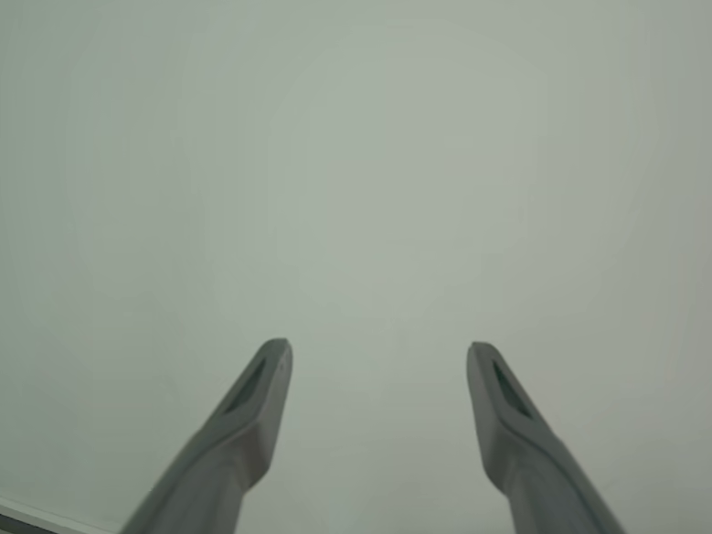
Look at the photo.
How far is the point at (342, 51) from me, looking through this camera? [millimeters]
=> The range from the camera to the point at (342, 51) is 502 millimeters.
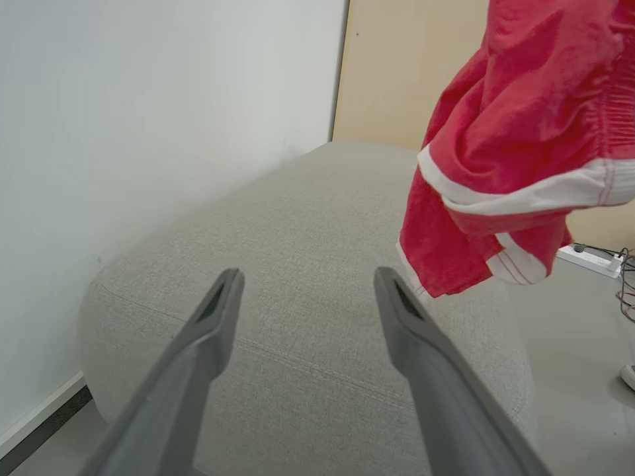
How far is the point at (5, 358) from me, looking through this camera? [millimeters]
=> The range from the camera to the point at (5, 358) is 417 millimeters.
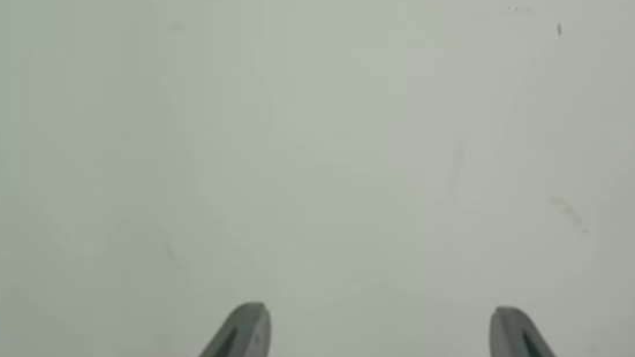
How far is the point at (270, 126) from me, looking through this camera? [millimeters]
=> The range from the camera to the point at (270, 126) is 595 millimeters.
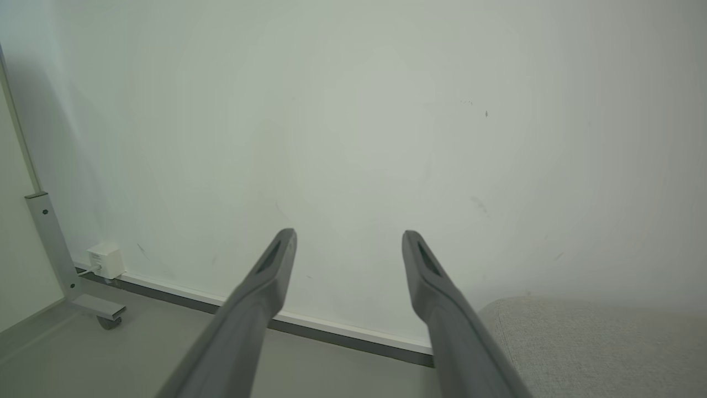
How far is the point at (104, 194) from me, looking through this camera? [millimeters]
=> The range from the camera to the point at (104, 194) is 773 millimeters.
